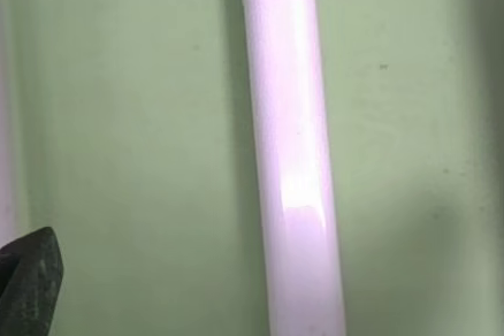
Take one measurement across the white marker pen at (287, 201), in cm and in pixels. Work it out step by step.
Physical span ≈ 1.5 cm
Endpoints: (260, 204), (332, 197)
Apparent span = √((332 - 260)² + (204 - 197)²) = 72 px
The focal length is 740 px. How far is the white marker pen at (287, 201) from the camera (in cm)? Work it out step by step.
Distance = focal length · physical span / apparent span = 740 · 1.5 / 72 = 15.4 cm
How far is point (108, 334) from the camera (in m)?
0.16
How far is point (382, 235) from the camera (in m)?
0.17
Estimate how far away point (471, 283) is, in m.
0.17
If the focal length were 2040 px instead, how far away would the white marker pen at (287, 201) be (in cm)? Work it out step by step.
Distance = focal length · physical span / apparent span = 2040 · 1.5 / 72 = 42.5 cm
